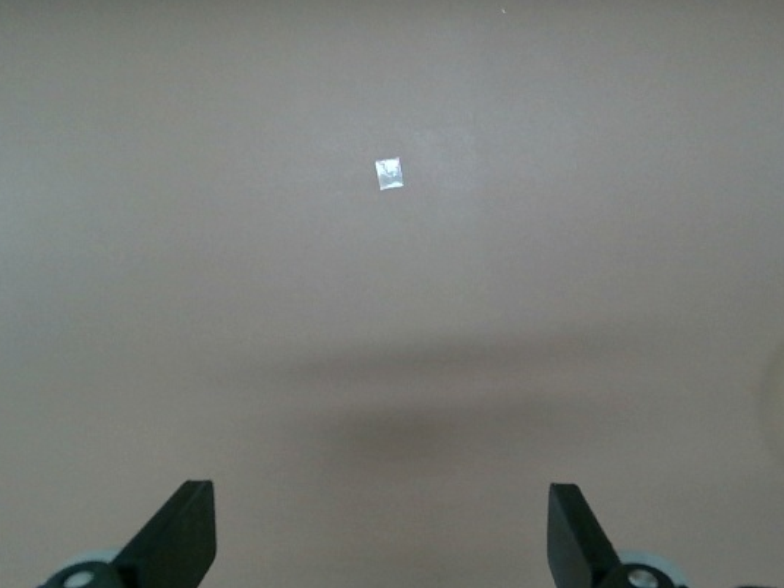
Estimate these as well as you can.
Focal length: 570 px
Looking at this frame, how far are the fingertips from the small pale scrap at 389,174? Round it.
44 centimetres

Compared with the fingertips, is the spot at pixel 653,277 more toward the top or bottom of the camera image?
top

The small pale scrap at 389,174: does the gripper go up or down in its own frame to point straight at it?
up

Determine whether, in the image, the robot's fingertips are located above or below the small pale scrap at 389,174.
below

